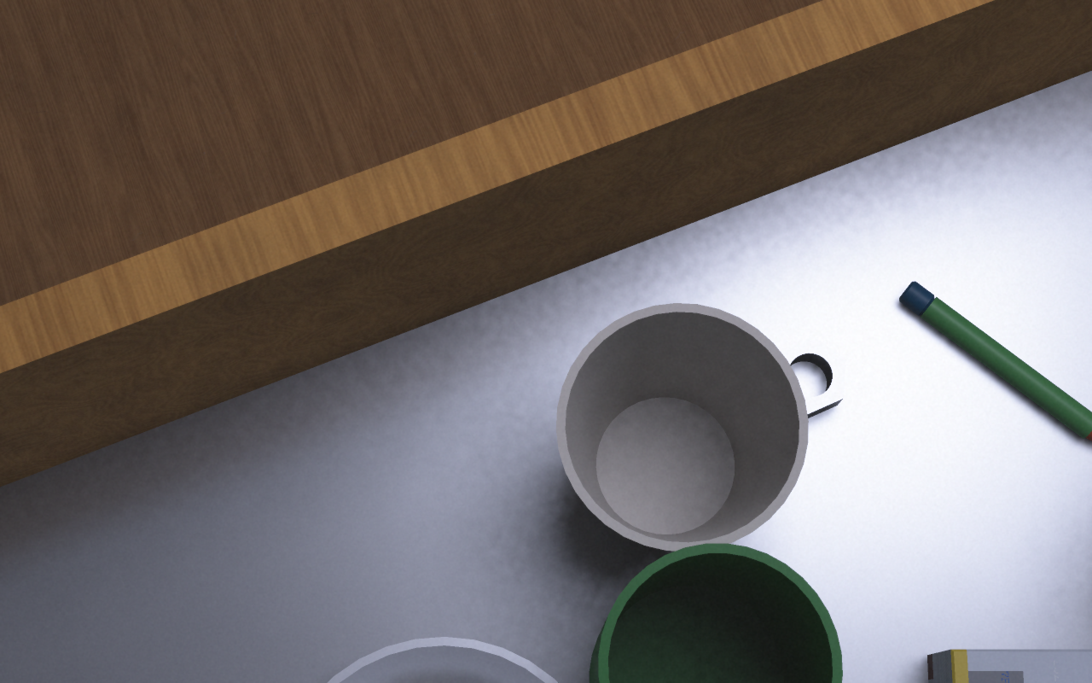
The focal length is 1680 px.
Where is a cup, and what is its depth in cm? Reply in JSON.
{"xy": [682, 427], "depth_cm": 62.4}
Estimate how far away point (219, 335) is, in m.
0.55
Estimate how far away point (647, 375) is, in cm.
60.3
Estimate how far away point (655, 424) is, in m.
0.62
